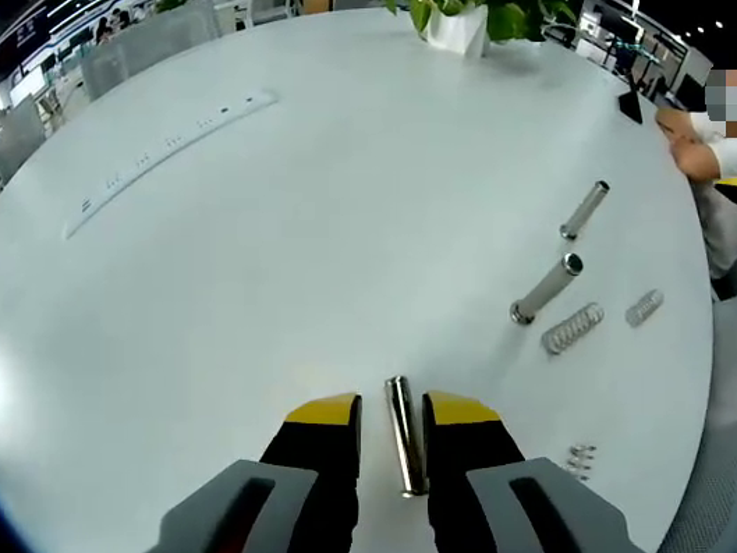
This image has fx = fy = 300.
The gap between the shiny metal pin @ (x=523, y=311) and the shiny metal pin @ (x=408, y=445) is 73mm.
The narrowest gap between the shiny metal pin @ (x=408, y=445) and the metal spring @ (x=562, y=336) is 85mm.
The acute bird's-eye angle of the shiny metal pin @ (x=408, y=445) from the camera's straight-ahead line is 11 deg.
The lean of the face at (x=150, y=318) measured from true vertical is 90 deg.
